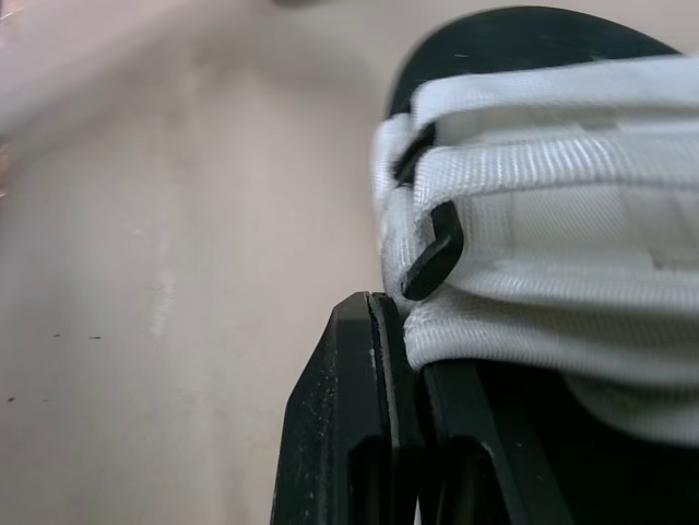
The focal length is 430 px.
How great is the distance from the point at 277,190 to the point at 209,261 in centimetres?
3.9

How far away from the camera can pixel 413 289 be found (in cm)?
6.9

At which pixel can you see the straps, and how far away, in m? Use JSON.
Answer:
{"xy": [545, 208], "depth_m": 0.067}

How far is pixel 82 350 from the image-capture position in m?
0.153

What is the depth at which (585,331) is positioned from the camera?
0.063 m

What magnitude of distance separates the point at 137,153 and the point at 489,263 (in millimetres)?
205

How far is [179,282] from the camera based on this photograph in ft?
0.521

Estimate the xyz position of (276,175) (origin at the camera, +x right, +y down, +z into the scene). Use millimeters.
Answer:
(-29, -35, 178)

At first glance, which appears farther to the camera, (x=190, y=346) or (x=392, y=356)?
(x=190, y=346)

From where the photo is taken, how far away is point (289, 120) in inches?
7.69

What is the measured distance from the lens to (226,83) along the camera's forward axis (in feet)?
0.748

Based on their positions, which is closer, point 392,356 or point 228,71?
point 392,356

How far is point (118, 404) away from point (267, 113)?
138 millimetres

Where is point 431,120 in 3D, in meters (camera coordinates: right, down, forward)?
(0.015, -0.026, 0.079)

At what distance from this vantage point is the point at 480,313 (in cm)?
6.5

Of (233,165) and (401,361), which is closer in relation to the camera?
(401,361)

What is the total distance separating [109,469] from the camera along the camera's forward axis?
0.406ft

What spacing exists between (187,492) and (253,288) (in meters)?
0.064
